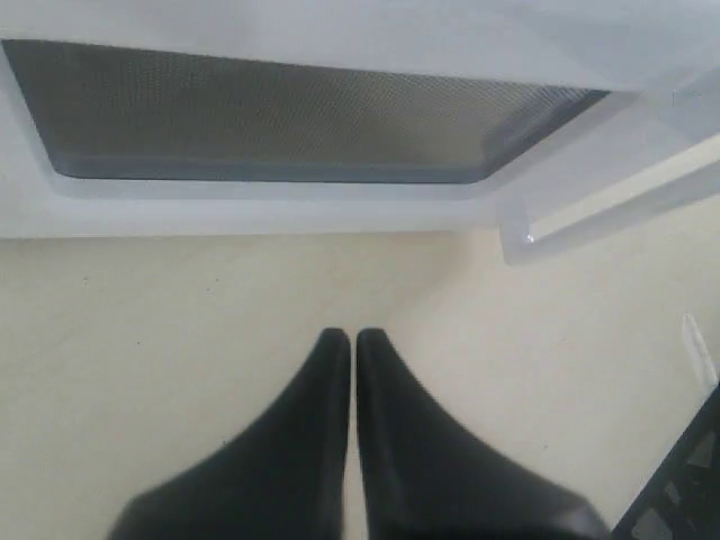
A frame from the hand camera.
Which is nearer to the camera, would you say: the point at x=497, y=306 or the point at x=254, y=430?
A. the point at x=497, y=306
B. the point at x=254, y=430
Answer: B
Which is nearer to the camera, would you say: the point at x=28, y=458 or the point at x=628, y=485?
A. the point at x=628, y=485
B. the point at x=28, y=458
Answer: B
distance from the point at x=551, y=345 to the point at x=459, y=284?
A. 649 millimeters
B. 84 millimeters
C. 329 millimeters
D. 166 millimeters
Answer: B
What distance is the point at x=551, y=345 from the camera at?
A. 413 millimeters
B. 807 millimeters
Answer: A
